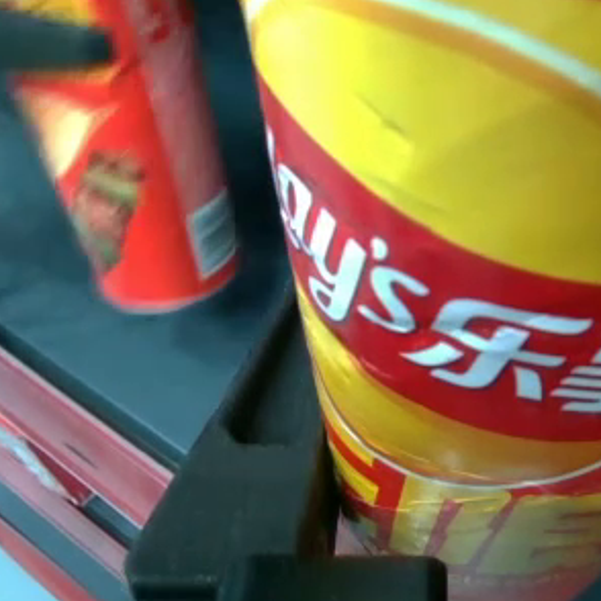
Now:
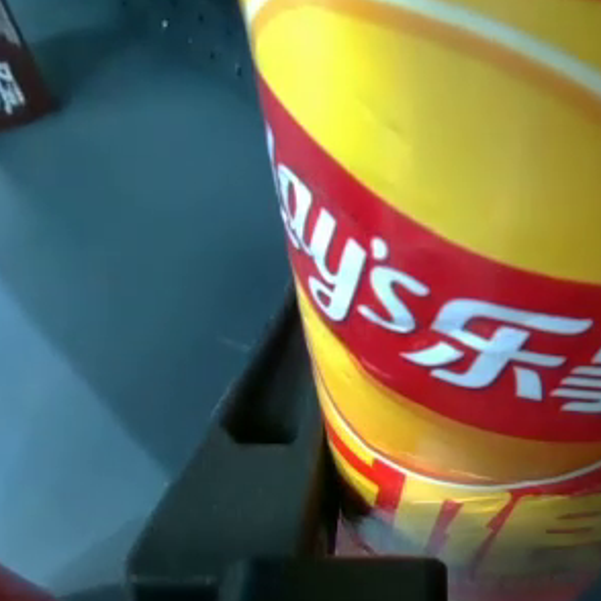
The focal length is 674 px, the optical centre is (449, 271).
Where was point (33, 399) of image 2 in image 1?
hidden
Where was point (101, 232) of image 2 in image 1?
hidden
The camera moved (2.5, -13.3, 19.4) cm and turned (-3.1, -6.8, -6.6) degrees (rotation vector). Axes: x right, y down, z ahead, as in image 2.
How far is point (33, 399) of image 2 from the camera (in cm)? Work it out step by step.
Match in image 1: hidden, so can't triangulate
Estimated depth ≈ 27.6 cm
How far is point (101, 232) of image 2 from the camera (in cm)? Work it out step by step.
Match in image 1: hidden, so can't triangulate
Estimated depth ≈ 34.8 cm
